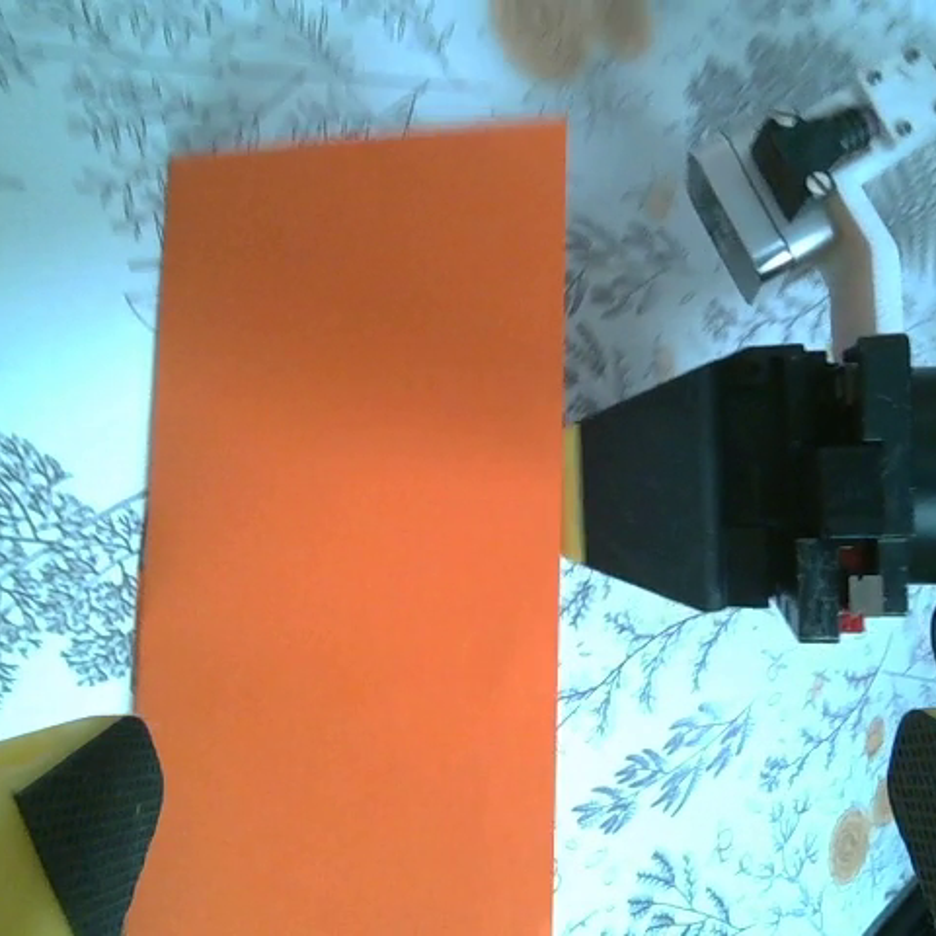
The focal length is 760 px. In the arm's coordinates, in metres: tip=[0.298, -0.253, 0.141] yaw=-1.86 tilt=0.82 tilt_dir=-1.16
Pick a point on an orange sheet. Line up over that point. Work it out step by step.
Orange sheet: pixel (350, 599)
Where the gripper would land: (248, 641)
Error right in the picture ~ 0.016 m
Error up in the picture ~ 0.009 m
Picture right, in the arm's axes = (cos(yaw), sin(yaw)) = (cos(-1.86), sin(-1.86)) = (-0.285, -0.958)
Picture up, in the arm's axes = (-sin(yaw), cos(yaw)) = (0.958, -0.285)
Move = error right * picture right + error up * picture up = 0.016 * (-0.285, -0.958) + 0.009 * (0.958, -0.285) = (0.004, -0.018) m
Target = tip + move = (0.298, -0.253) + (0.004, -0.018) = (0.302, -0.271) m
Distance to move = sqrt(0.004**2 + (-0.018)**2) = 0.018 m
Already lined up (within 0.02 m)? 0.018 < 0.02, so yes
